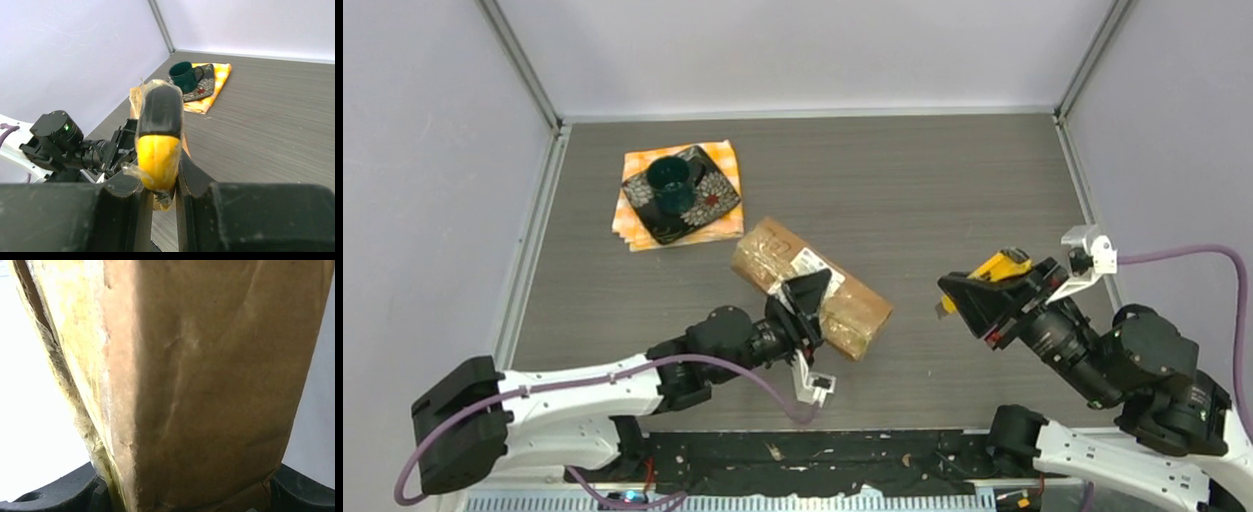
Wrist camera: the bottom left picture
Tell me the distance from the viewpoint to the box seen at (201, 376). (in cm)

around 6.3 cm

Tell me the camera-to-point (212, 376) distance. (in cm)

around 6.4 cm

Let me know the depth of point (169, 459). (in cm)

around 6.8 cm

